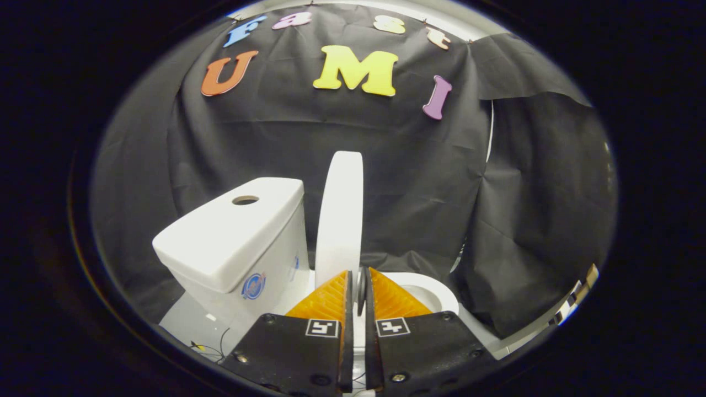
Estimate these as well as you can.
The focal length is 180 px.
[INFO] the black cloth wall near (386,182) camera distance: 94.7 cm
[INFO] sensor-to-point (410,266) distance: 112.6 cm
[INFO] distance camera to point (325,311): 8.4 cm
[INFO] closer: point (285,246) or point (436,146): point (285,246)
